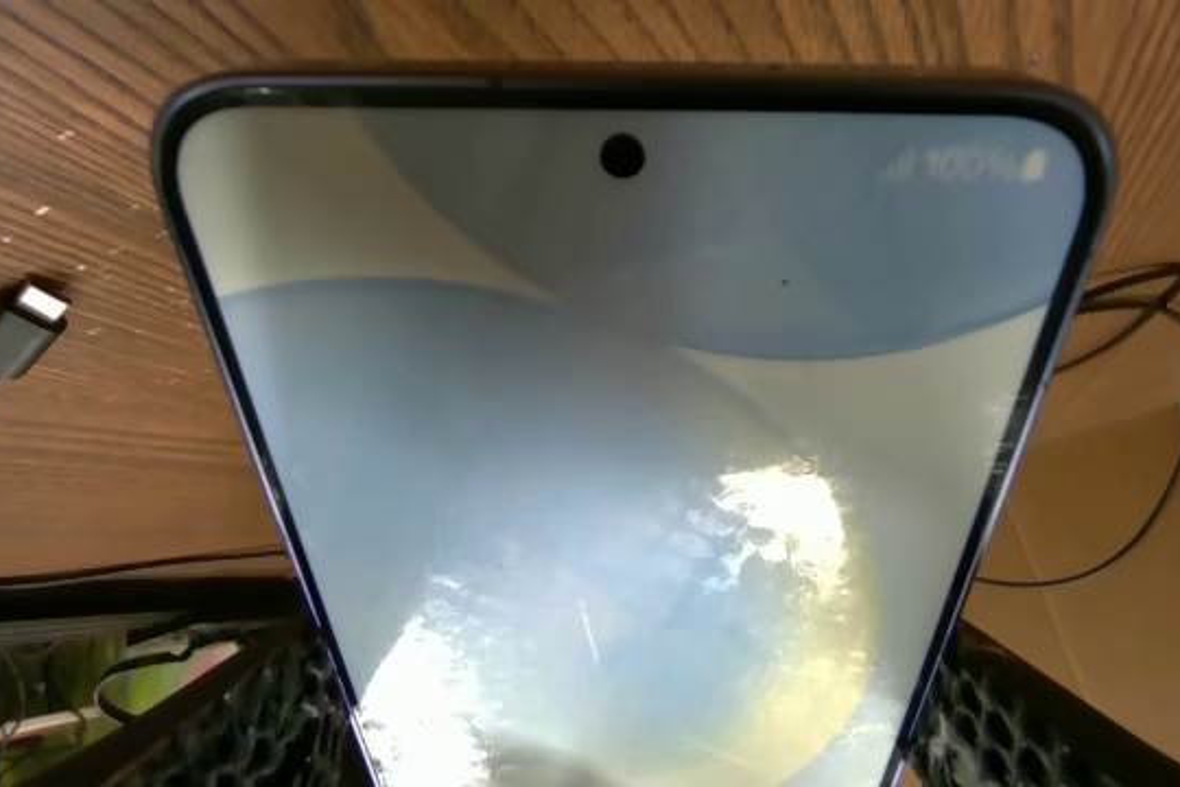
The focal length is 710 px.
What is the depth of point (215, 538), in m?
0.365
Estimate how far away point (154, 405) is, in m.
0.214
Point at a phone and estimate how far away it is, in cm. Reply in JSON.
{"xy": [634, 315], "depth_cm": 6.2}
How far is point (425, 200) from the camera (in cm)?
5.8
